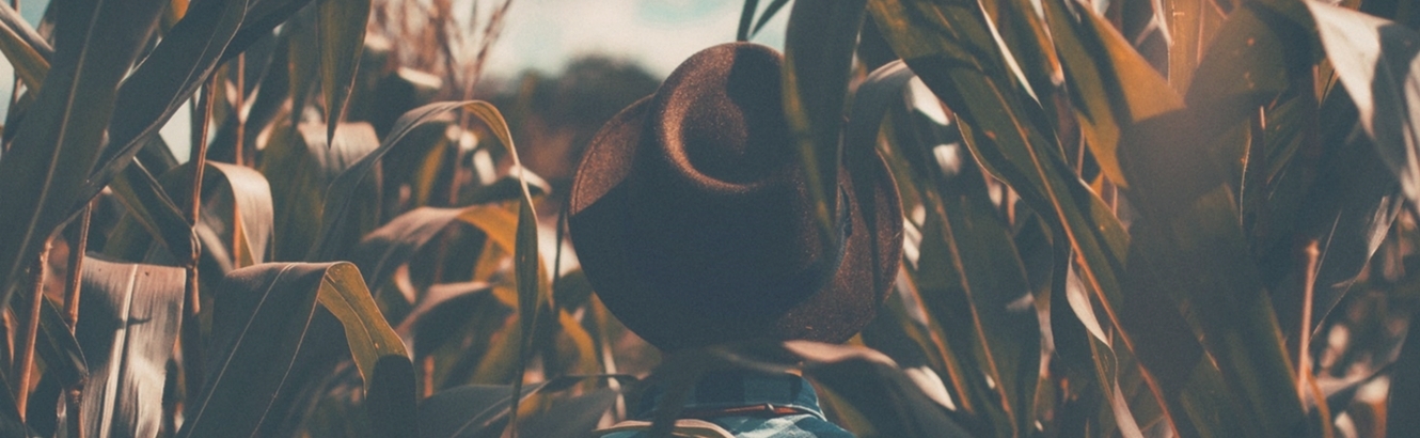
i wonder if the hat brim located at (693, 323) is wider than 0.55 feet
Reply YES or NO.

YES

will need to grip the brown felt cowboy hat located at (727, 217), how wide is it

about 1.1 feet

please estimate depth for the shirt collar located at (741, 393)

about 4.4 feet

How far does the brown felt cowboy hat located at (727, 217) lie from the point of view of this shot?

about 4.3 feet

